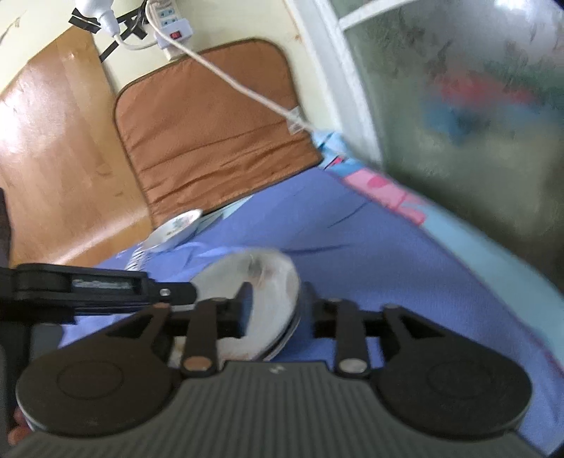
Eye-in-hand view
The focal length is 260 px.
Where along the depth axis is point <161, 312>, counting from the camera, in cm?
8.0
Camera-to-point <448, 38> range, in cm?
20.8
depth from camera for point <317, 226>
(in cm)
29.1
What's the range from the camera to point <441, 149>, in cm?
36.2
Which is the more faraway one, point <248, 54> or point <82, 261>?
point <82, 261>
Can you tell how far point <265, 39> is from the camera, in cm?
45.6
